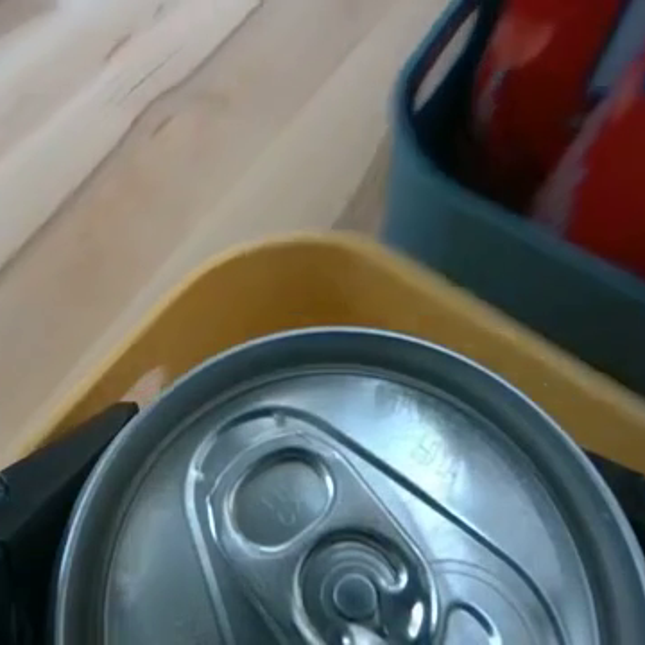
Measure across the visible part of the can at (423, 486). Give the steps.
Real span ≈ 5.9 cm
Endpoints: (85, 486), (606, 486)
Span in the image = 606 − 85 = 521 px
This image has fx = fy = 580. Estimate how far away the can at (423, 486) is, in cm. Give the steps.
Distance from the camera = focal length × real span ÷ span in the image = 580 × 5.9 ÷ 521 = 6.6 cm
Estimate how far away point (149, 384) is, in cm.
13.4
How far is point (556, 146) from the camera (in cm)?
18.0
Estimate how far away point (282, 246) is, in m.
0.132
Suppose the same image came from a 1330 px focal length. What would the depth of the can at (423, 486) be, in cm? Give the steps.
Distance from the camera = focal length × real span ÷ span in the image = 1330 × 5.9 ÷ 521 = 15.1 cm
